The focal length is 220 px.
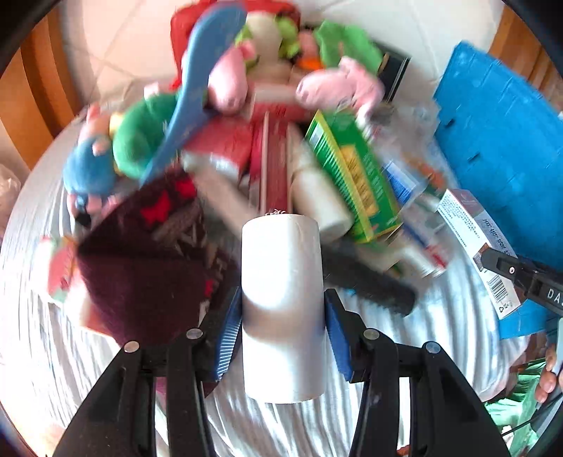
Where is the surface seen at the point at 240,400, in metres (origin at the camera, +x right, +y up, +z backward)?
(-0.040, -0.160, -0.167)

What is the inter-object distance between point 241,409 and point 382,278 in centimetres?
20.4

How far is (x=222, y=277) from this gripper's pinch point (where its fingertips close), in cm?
10.3

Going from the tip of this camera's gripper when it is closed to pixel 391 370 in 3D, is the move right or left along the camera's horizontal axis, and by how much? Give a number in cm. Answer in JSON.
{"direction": "right", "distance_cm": 3.6}

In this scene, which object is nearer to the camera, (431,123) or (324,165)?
(324,165)

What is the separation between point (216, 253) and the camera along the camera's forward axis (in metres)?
0.216

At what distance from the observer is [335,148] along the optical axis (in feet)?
0.788

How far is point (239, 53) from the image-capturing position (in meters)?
0.223

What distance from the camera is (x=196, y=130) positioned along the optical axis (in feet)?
0.838

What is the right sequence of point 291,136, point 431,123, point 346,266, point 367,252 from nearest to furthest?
point 346,266 → point 367,252 → point 291,136 → point 431,123

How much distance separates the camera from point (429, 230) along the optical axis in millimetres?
277

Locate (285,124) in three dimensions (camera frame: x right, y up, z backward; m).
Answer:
(0.008, 0.167, -0.288)

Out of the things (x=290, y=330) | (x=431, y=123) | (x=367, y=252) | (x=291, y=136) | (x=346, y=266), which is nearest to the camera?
(x=290, y=330)

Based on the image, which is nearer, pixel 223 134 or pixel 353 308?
pixel 353 308

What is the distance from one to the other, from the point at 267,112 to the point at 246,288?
0.872 ft

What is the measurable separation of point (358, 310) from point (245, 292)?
167mm

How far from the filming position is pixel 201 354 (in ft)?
0.220

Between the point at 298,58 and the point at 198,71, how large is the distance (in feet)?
0.992

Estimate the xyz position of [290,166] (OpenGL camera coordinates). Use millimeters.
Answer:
(12, 92, -266)

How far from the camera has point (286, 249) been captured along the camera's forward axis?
0.343ft

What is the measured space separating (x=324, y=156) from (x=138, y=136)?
0.775 feet

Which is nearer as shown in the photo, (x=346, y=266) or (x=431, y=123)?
(x=346, y=266)

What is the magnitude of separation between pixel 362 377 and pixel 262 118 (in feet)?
1.005

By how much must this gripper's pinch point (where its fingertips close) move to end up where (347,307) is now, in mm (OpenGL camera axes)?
(75, -43, -95)

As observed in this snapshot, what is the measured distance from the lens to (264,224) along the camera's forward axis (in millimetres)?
111

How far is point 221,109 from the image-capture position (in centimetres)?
26.7

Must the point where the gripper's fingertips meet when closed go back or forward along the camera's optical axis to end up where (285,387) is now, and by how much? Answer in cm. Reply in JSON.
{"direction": "back", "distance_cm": 4.7}
